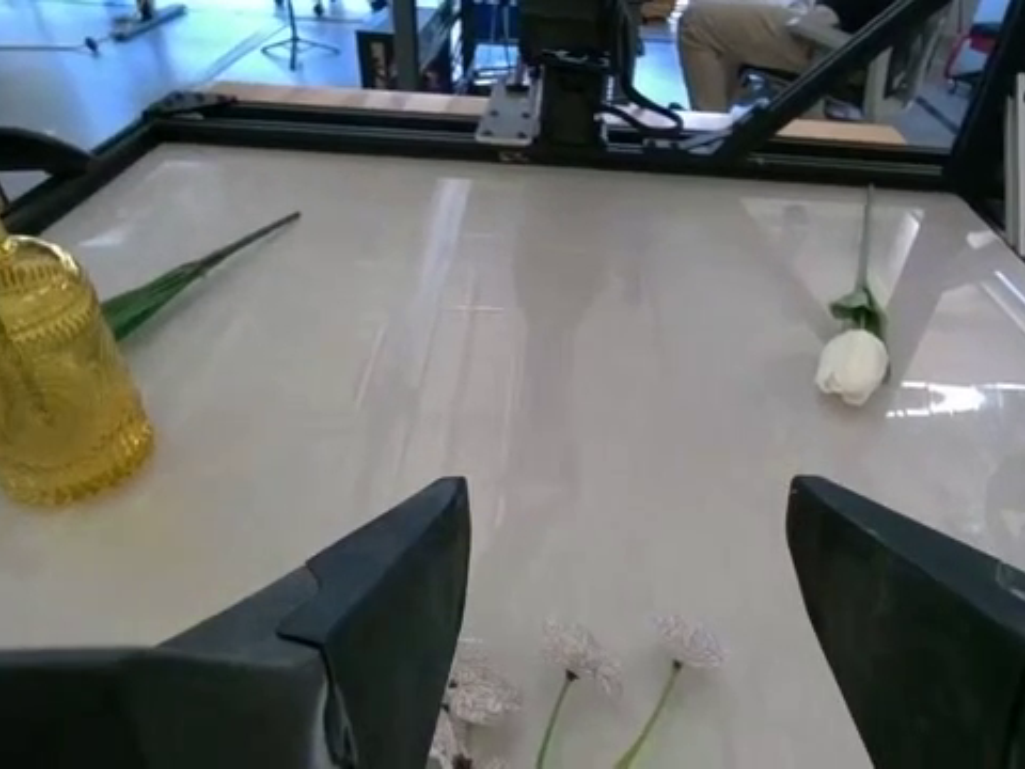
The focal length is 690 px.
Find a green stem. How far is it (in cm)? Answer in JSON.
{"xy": [671, 682], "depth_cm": 26.1}
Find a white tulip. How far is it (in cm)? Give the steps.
Position in the image: (850, 372)
Edges: (839, 394), (868, 332)
Size in pixels = √((868 − 839)² + (394 − 332)²) = 68 px
Real size ≈ 4.0 cm
Distance from the camera = focal length × real size ÷ size in pixels = 690 × 4.0 ÷ 68 = 40.6 cm
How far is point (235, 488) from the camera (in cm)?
31.7
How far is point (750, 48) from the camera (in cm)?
210.9
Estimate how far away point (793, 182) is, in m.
0.64
